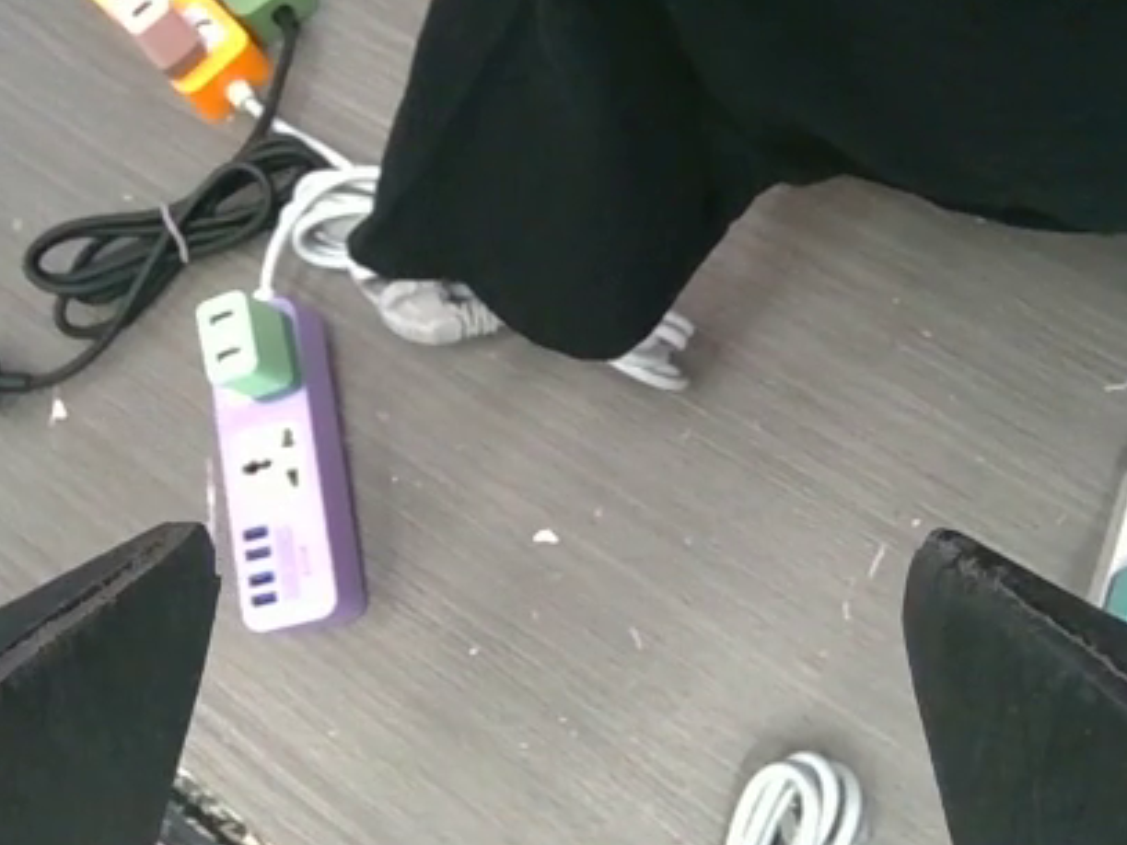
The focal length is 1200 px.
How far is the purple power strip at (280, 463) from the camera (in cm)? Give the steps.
Physical span ≈ 5.6 cm
Endpoints: (225, 472), (343, 455)
Span in the image = √((343 - 225)² + (472 - 455)²) = 119 px
Depth = focal length × physical span / span in the image = 1200 × 5.6 / 119 = 56.5 cm
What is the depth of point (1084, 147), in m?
0.336
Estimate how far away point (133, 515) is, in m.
0.616
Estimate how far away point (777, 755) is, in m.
0.522
